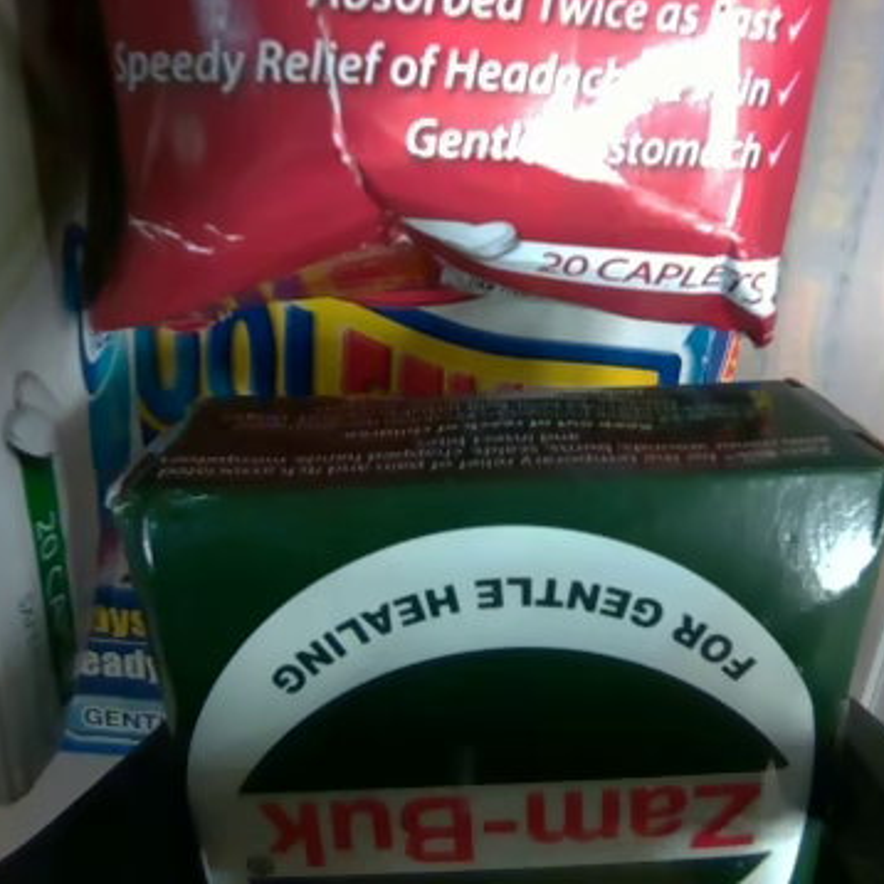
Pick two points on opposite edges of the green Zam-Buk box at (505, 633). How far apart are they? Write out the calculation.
Physical span ≈ 5.9 cm
Edge pixels: (154, 633), (858, 633)
Span in the image = 858 - 154 = 704 px
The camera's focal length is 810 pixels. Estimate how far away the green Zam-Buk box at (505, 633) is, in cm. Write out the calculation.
Depth = focal length * physical span / span in the image = 810 * 5.9 / 704 = 6.8 cm
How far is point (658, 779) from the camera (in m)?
0.071
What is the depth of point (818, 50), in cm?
7.1
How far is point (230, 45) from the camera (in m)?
0.061
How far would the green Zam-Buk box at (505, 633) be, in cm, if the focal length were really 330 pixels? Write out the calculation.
Depth = focal length * physical span / span in the image = 330 * 5.9 / 704 = 2.8 cm
